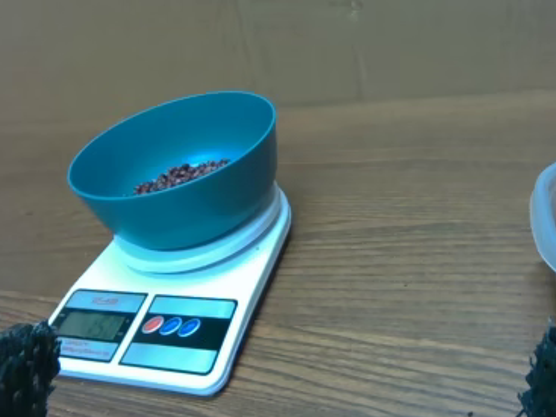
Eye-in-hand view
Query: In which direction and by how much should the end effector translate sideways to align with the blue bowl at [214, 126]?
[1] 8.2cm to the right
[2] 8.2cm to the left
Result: 2
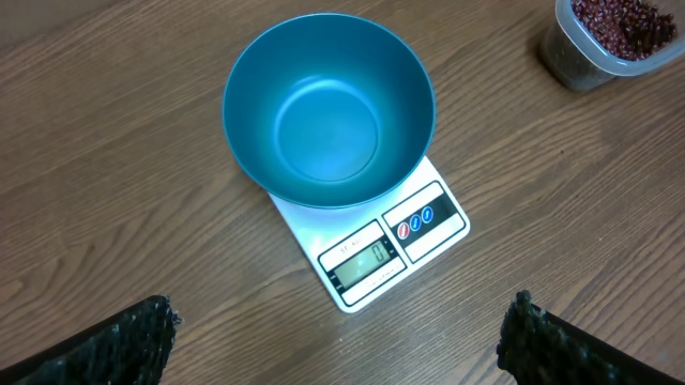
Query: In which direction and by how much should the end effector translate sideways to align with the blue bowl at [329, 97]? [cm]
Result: 1.5cm to the left
